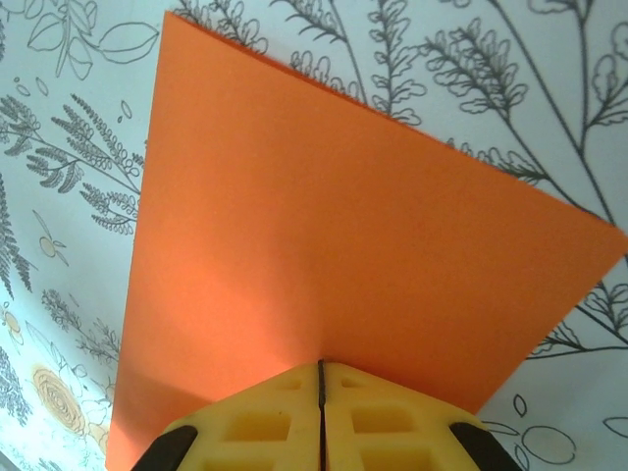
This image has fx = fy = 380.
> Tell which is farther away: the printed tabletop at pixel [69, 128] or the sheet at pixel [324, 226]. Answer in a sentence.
Seen from the camera, of the printed tabletop at pixel [69, 128] and the sheet at pixel [324, 226] the further one is the printed tabletop.
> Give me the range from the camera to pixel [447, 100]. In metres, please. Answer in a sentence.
In this image, the depth of pixel [447, 100] is roughly 0.062 m.
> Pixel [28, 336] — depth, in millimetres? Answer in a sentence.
The depth of pixel [28, 336] is 172 mm.
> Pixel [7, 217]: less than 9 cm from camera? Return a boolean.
false
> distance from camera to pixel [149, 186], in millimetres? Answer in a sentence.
Pixel [149, 186] lies at roughly 100 mm from the camera.
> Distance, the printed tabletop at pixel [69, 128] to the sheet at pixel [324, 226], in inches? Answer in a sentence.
In the real scene, the printed tabletop at pixel [69, 128] and the sheet at pixel [324, 226] are separated by 3.3 in, point to point.
